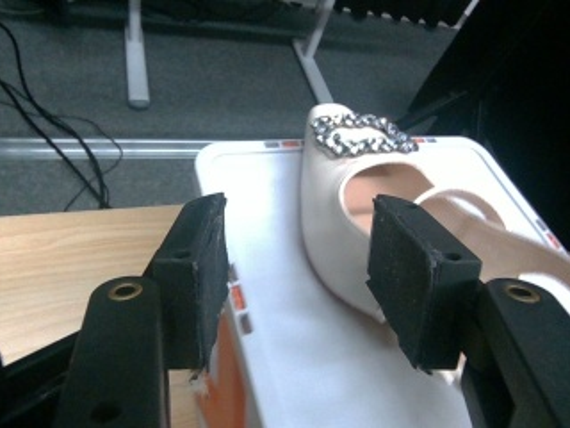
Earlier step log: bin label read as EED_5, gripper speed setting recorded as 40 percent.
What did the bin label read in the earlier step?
The bin label read EED_5.
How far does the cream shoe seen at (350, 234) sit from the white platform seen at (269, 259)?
45 millimetres
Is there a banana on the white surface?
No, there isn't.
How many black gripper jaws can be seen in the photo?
Two black gripper jaws can be seen.
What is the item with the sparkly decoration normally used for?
It is normally worn on the foot.
